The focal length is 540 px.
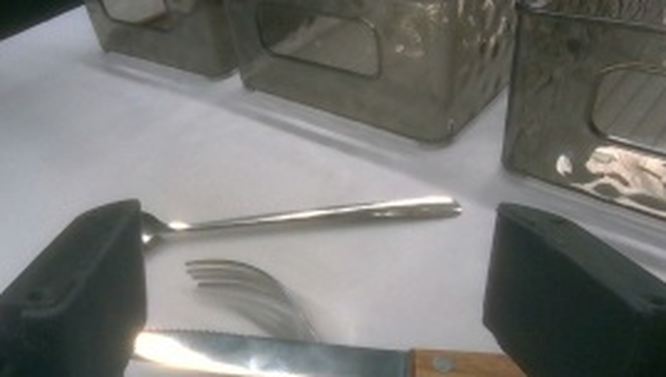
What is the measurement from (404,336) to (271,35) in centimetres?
19.0

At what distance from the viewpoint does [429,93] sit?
0.262 metres

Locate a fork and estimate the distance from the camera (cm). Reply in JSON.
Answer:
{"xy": [258, 281], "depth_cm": 21.9}

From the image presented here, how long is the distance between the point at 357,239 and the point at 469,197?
55mm

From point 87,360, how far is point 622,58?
7.74 inches

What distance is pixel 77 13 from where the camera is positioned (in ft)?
1.726

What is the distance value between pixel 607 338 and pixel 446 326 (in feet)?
0.405

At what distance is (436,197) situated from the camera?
25.0 cm

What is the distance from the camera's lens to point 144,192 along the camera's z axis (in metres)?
0.275

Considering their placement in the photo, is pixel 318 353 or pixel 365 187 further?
pixel 365 187

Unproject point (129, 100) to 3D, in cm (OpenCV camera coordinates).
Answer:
(-14.0, -6.1, 35.9)

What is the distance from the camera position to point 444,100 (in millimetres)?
264

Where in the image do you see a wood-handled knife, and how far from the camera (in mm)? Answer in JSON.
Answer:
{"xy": [300, 360], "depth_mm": 169}

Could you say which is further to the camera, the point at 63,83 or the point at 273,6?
the point at 63,83

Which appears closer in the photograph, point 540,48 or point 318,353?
point 318,353

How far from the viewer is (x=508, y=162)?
0.254m

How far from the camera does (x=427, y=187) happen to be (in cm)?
25.7

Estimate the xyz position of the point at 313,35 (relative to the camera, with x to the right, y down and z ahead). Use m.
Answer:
(-0.011, -0.080, 0.286)

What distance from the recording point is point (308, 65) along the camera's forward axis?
300 millimetres
